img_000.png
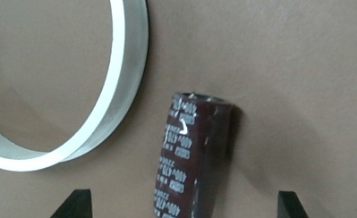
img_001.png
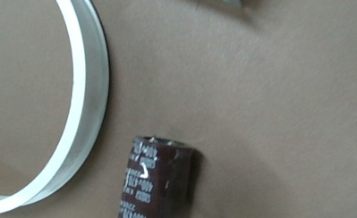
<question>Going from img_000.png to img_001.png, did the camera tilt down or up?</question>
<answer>up</answer>
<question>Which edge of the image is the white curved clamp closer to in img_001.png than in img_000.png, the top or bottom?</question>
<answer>bottom</answer>
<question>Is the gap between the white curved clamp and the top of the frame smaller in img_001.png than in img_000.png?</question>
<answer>no</answer>
